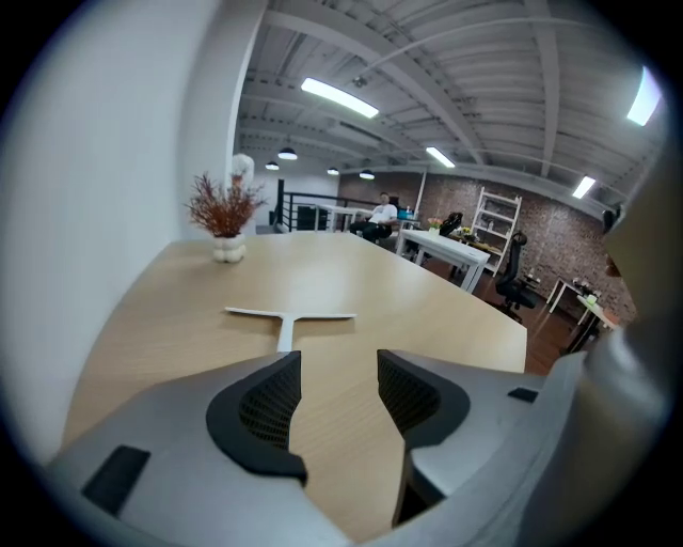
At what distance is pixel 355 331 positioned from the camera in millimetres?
292

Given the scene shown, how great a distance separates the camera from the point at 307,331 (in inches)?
10.91

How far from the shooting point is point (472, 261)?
1.02 meters

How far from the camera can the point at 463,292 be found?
1.640 ft

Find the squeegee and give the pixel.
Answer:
[289, 317]

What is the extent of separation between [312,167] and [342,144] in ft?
5.56

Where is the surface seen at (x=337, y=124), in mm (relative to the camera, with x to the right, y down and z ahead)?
(-54, -3315, 2862)

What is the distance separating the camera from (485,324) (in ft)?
1.14

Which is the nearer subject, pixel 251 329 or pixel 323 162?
pixel 251 329

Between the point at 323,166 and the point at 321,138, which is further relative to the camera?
the point at 323,166

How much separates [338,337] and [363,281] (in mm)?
234

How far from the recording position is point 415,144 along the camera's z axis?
11.999 ft

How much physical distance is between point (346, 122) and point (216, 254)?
392.6 cm

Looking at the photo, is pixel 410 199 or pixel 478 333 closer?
pixel 478 333

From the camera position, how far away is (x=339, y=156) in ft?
18.07

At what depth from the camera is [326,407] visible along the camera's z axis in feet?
0.54

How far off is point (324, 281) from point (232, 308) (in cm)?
24.4

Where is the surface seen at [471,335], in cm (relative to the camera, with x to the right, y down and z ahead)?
(31.0, 15.1, 30.5)
